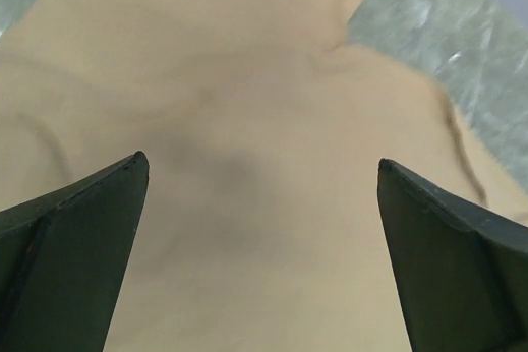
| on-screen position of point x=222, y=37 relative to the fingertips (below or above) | above |
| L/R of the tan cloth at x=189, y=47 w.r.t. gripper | left |
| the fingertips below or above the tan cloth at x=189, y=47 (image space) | below |
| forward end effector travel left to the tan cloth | 6 inches |
